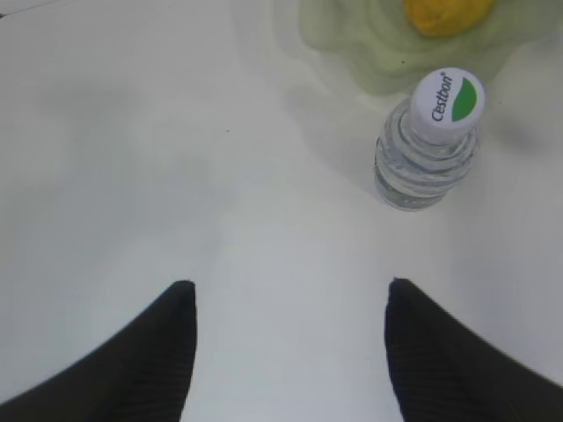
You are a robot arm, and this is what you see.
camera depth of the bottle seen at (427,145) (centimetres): 22.1
